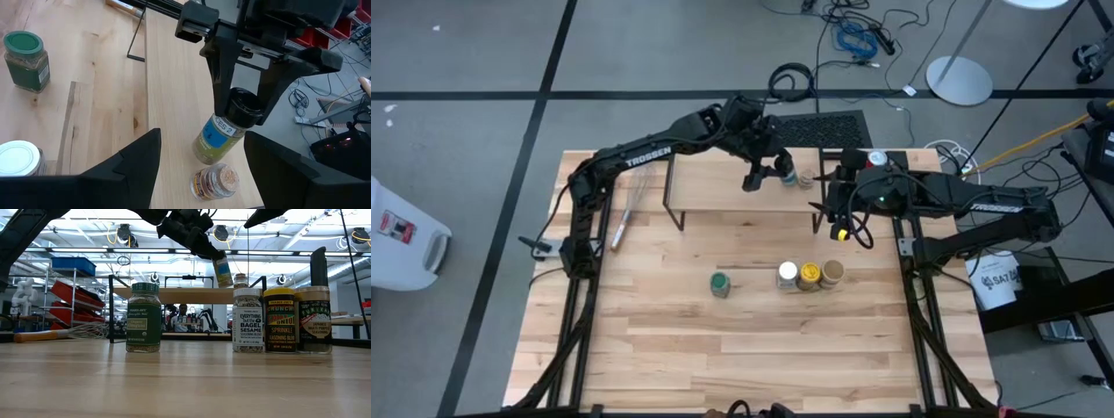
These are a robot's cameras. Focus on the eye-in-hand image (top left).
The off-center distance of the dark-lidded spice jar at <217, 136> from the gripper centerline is 1.0 in right.
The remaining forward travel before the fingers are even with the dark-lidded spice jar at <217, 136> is 3.6 in.
